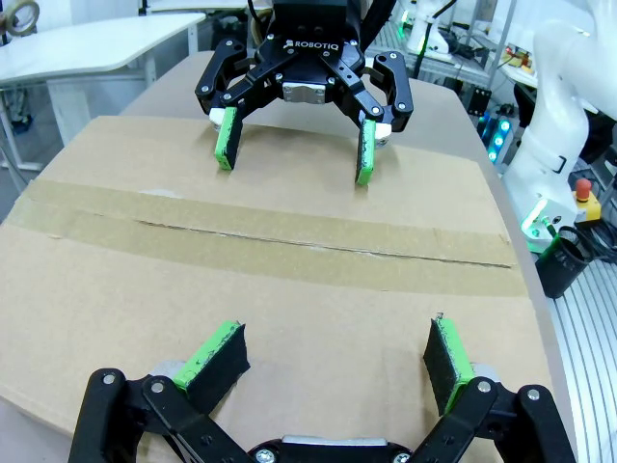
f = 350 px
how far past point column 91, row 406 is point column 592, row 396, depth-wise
11.3 inches
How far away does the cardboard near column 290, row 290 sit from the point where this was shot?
6.4 inches
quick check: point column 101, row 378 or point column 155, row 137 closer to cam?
Point column 101, row 378
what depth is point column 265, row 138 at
10.2 inches
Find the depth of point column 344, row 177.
9.2 inches
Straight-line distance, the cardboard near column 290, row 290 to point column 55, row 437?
8.3 inches
